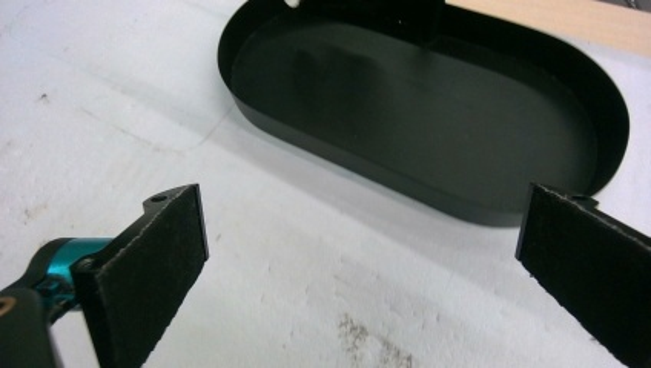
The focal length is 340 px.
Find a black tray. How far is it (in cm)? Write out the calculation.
Pixel: (464, 109)
Endpoints: (223, 33), (618, 164)
Apparent size = √((618 − 223)² + (164 − 33)²) = 416 px
True size ≈ 29.9 cm
Depth = focal length × true size ÷ apparent size = 340 × 29.9 ÷ 416 = 24.4 cm
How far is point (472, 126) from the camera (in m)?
0.248
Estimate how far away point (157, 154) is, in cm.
26.0
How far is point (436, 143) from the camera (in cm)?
24.4
